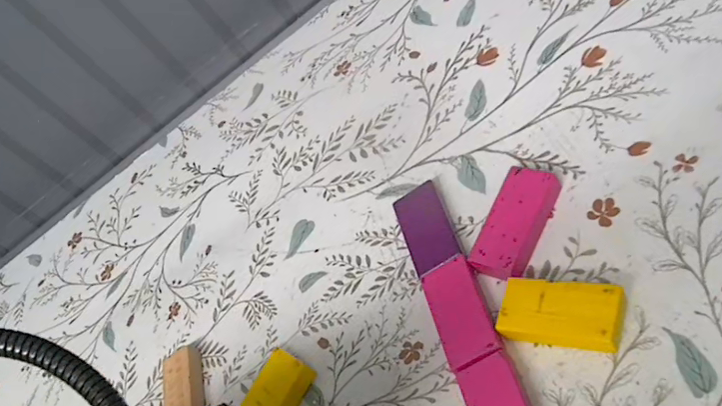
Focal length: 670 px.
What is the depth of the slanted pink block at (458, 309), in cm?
38.1
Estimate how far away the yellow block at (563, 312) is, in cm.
33.2
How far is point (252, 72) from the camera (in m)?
0.609
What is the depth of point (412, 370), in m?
0.387
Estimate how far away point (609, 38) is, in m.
0.414
